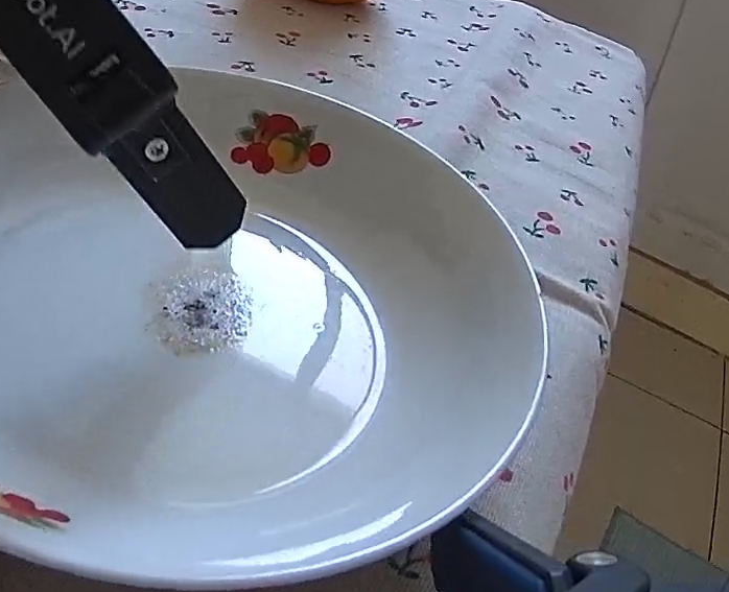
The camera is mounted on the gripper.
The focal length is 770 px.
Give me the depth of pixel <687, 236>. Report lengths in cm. 110.1 centimeters.
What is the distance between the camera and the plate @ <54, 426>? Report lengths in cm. 14.4 centimeters.
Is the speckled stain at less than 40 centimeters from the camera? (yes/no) Yes.
